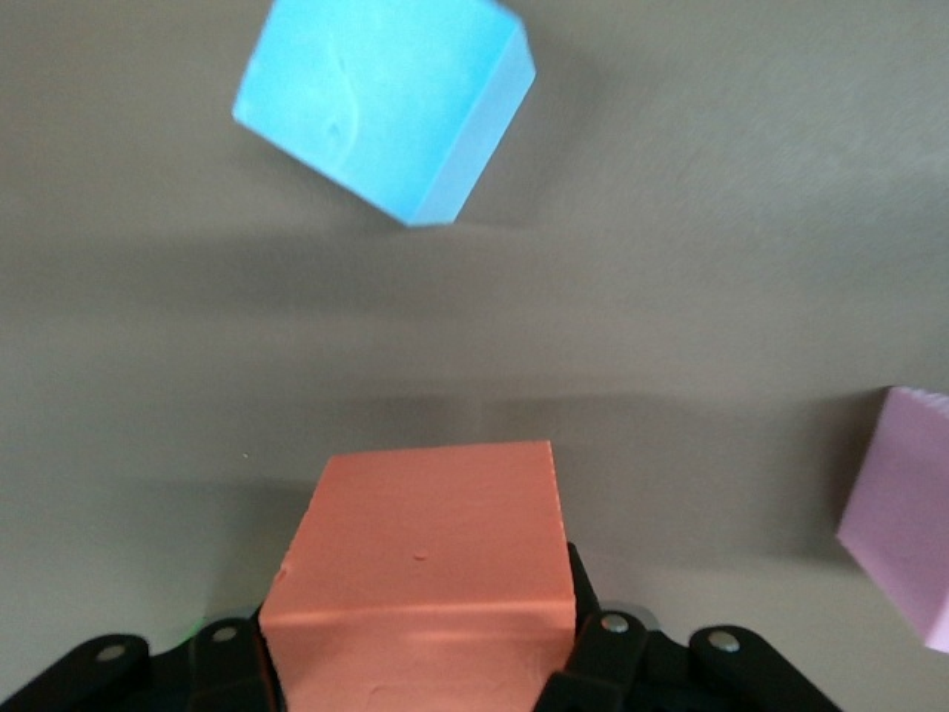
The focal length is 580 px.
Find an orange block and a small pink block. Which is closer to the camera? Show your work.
Orange block: pixel (420, 597), depth ≈ 10.6 cm
Small pink block: pixel (894, 527), depth ≈ 18.3 cm
Compare the depths: 10.6 < 18.3
Closer: orange block
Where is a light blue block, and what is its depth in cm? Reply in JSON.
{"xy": [393, 95], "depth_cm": 15.1}
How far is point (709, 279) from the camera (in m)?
0.206
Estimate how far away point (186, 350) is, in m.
0.248
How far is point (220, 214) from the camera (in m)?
0.230
